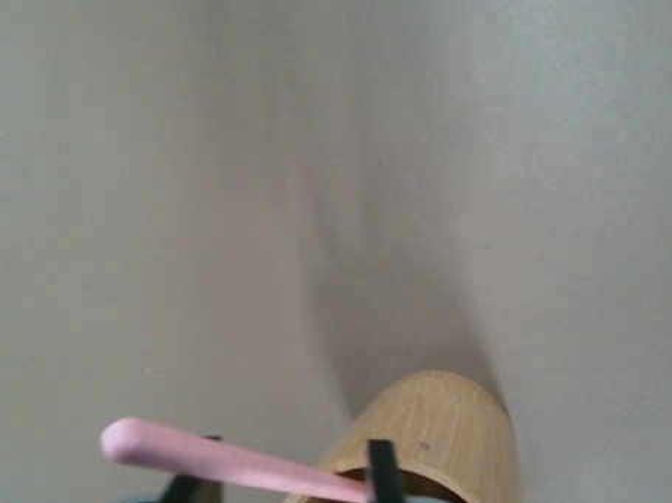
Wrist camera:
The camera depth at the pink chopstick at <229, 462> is 5 inches.
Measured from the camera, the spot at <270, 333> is 12 inches away.
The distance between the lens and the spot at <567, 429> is 11 inches.
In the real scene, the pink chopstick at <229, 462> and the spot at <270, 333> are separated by 7 inches, point to point.
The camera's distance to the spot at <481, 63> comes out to 11 inches.
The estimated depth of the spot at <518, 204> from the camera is 11 inches.
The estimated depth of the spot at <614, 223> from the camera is 10 inches.
